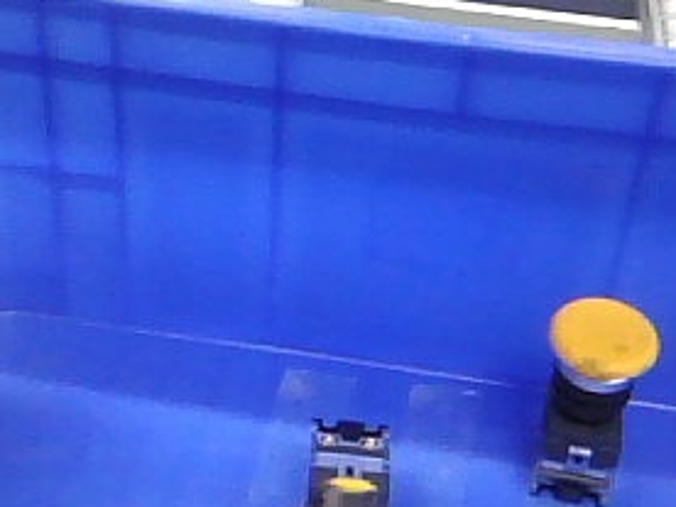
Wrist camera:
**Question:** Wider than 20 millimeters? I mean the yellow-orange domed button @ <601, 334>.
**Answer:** Yes

